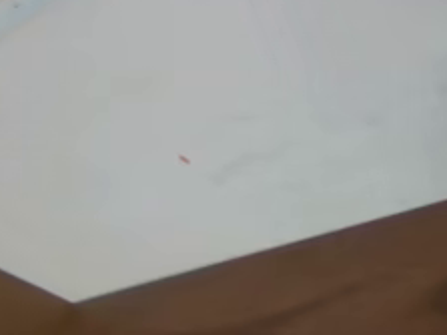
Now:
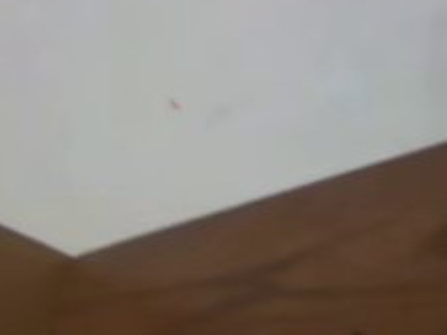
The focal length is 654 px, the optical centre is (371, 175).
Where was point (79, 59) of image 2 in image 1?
[92, 113]
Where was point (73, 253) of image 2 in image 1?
[73, 300]
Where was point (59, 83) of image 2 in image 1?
[70, 135]
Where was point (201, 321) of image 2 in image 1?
out of view
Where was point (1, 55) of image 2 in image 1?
[16, 107]
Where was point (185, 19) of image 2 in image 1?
[197, 77]
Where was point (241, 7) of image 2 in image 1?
[252, 67]
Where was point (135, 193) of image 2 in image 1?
[139, 243]
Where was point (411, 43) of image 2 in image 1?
[416, 105]
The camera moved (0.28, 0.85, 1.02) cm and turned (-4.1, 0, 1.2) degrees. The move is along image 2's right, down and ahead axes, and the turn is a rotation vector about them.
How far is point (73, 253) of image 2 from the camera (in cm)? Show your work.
Same point in image 1: (73, 300)
Lens distortion: small
With the camera's turn undone = (73, 300) rotated by (4.1, 0, -1.2) degrees = (79, 258)
Parallax in x = 79 - 73 = 6 px, too small to triangulate
Depth ≈ 84.5 cm
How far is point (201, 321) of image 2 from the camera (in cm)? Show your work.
Same point in image 1: out of view, so can't triangulate
Depth ≈ 67.8 cm
